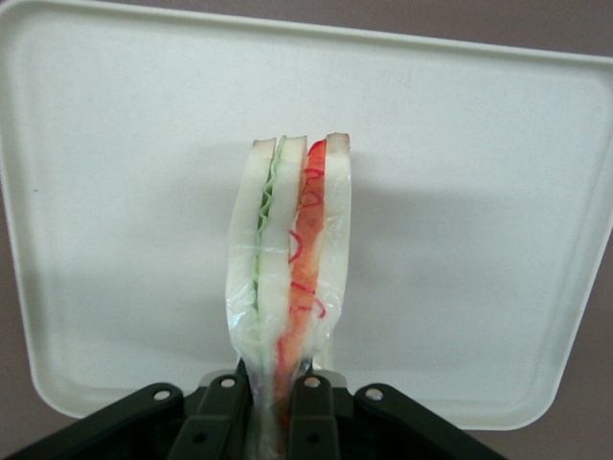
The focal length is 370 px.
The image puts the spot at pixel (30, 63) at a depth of 20 cm.
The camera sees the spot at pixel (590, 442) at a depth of 31 cm.
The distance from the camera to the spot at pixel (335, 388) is 12 cm.
